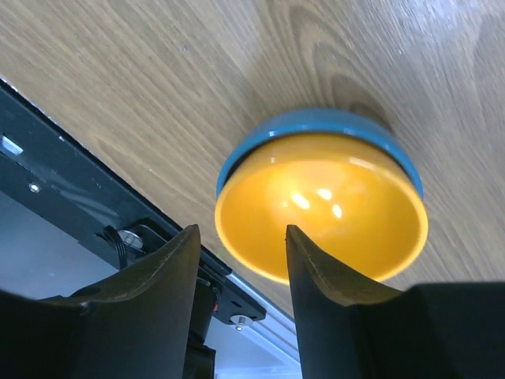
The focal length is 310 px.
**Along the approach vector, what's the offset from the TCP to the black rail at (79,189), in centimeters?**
Roughly 10.2 cm ahead of the tips.

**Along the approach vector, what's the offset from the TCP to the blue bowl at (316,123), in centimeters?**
Roughly 3.9 cm ahead of the tips.

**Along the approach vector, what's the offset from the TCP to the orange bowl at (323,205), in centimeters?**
Roughly 5.0 cm ahead of the tips.

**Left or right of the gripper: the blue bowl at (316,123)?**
The answer is right.

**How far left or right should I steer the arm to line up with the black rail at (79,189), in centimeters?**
Best guess: 15.3 cm to the left.

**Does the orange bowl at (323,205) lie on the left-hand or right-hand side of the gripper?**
I'm going with right.

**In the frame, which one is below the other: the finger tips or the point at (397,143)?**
The finger tips appear below the point at (397,143) in the frame.

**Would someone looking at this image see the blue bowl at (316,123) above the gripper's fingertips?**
Yes.

